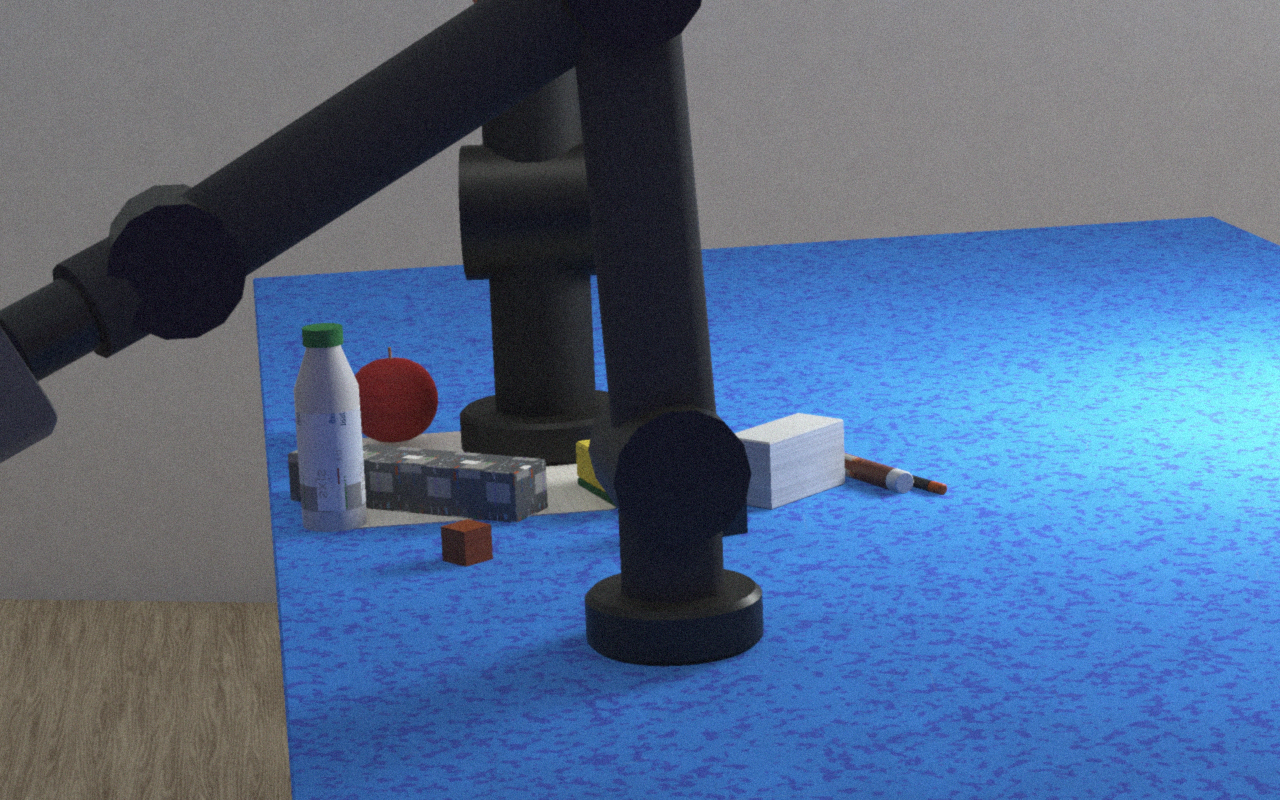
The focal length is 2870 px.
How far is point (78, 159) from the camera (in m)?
4.908
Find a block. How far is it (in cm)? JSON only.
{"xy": [466, 542], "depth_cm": 202.2}
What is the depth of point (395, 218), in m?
4.829
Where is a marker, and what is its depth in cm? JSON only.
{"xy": [878, 474], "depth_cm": 218.6}
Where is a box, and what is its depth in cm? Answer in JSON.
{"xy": [447, 483], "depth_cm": 215.3}
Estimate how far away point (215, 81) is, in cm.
483.4
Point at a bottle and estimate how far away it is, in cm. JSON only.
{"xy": [329, 434], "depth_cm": 211.4}
